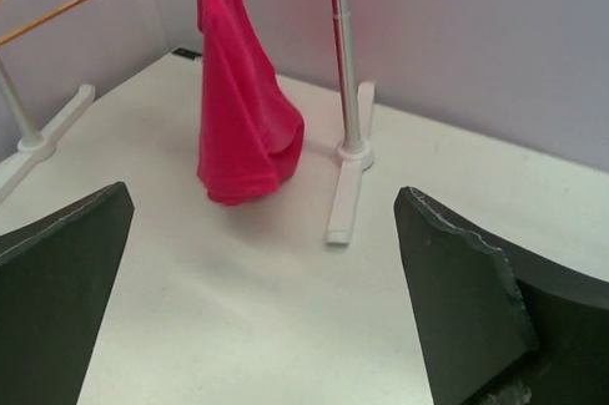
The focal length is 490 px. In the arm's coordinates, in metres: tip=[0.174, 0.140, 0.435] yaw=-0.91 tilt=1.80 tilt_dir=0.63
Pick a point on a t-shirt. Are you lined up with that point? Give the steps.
T-shirt: pixel (252, 128)
Spot straight below the gripper: below the image
Offset right in the image ≈ -0.052 m
Offset up in the image ≈ 0.344 m
Image right, in the arm's axes = (cos(yaw), sin(yaw)) = (cos(-0.91), sin(-0.91)) = (0.614, -0.790)
Image up, in the arm's axes = (-sin(yaw), cos(yaw)) = (0.790, 0.614)
Move = offset right * image right + offset up * image up = -0.052 * (0.614, -0.790) + 0.344 * (0.790, 0.614) = (0.240, 0.252) m
Target = tip + move = (0.174, 0.140) + (0.240, 0.252) = (0.414, 0.392) m
Length of the move = sqrt(0.240^2 + 0.252^2) = 0.348 m
Lined up (within 0.02 m)? 0.348 >= 0.02, so no
